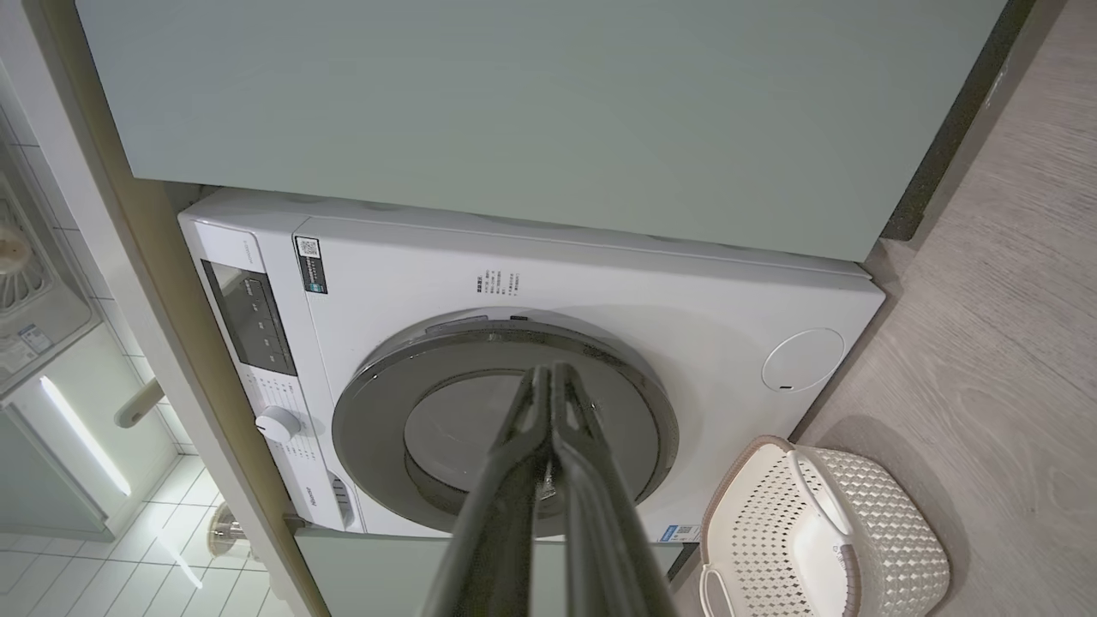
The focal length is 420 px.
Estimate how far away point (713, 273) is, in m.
0.475
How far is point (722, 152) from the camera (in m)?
0.399
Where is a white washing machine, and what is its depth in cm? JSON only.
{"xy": [394, 307], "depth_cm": 47.3}
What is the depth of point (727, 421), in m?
0.615
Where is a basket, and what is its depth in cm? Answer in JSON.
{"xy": [820, 547], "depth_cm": 59.5}
